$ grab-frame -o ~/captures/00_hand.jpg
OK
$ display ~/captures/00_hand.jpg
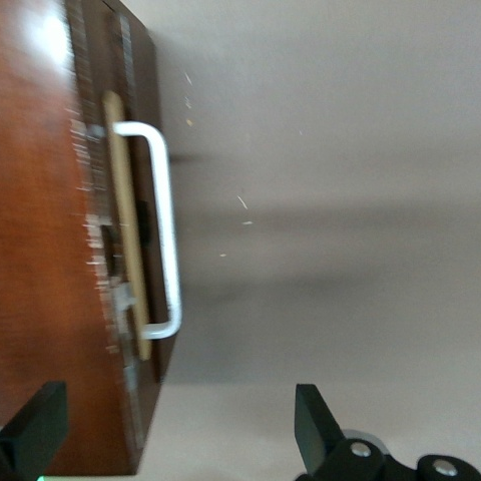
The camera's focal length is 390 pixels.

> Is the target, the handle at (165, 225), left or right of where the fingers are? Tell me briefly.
Left, no doubt.
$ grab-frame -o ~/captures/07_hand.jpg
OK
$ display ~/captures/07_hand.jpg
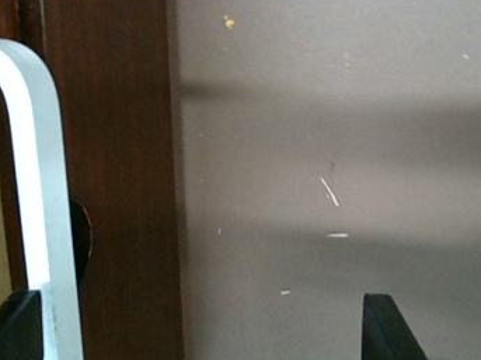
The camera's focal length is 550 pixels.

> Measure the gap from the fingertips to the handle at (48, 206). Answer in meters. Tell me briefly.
Approximately 0.056 m.
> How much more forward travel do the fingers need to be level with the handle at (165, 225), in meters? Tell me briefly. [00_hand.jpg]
Estimated 0.118 m.
